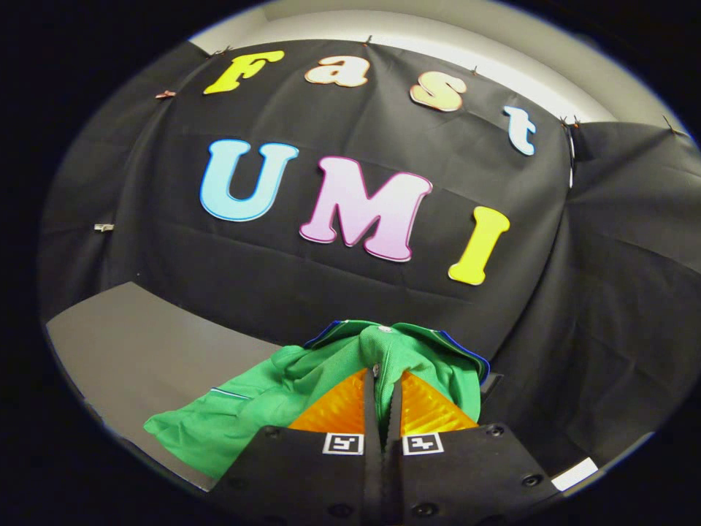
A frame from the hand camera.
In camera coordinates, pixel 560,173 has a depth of 63.4 cm.
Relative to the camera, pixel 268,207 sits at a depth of 69.6 cm.
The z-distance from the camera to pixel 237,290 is 75.3 cm.
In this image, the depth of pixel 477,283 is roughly 74.5 cm.
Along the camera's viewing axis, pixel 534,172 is 64.7 cm out.
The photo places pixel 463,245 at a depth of 71.8 cm.
